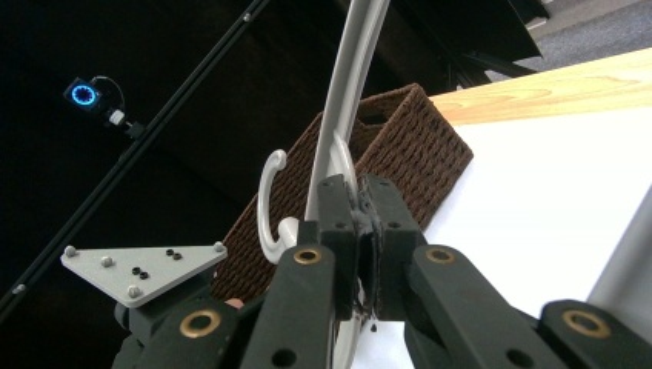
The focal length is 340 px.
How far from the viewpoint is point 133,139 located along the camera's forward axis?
104.3cm

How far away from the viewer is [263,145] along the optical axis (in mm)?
1223

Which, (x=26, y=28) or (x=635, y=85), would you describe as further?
(x=26, y=28)

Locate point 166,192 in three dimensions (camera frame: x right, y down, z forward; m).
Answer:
(-0.527, 0.030, 1.109)

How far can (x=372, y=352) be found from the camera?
12.96 inches

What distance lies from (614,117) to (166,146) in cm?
110.9

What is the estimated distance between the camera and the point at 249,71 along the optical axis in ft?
3.811

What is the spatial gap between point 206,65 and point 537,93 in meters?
0.974

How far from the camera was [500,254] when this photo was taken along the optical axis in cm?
29.0

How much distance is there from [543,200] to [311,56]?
1.100 metres

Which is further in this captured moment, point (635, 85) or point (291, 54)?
point (291, 54)

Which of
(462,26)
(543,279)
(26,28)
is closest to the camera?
(543,279)

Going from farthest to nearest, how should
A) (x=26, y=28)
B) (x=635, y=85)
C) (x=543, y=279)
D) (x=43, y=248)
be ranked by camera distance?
(x=43, y=248)
(x=26, y=28)
(x=635, y=85)
(x=543, y=279)

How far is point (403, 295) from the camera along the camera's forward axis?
80 mm

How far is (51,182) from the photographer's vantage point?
0.988 m

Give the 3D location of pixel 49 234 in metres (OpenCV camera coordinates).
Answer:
(-0.829, 0.152, 0.998)

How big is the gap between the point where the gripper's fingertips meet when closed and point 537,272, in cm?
22.1

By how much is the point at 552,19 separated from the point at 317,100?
57.09 inches

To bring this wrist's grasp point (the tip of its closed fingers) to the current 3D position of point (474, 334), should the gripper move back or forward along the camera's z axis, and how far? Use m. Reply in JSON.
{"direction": "back", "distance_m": 0.061}

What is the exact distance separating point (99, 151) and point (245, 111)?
0.470 m

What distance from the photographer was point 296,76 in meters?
1.231

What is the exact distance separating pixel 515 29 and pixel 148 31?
1.161m

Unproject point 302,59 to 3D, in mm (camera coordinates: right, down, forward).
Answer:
(-86, -461, 1232)

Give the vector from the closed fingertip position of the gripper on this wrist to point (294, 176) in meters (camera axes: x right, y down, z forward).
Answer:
(-0.062, -0.020, 0.459)

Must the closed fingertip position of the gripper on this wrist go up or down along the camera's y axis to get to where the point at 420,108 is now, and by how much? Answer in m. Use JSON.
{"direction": "up", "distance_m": 0.088}

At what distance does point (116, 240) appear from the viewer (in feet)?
3.483
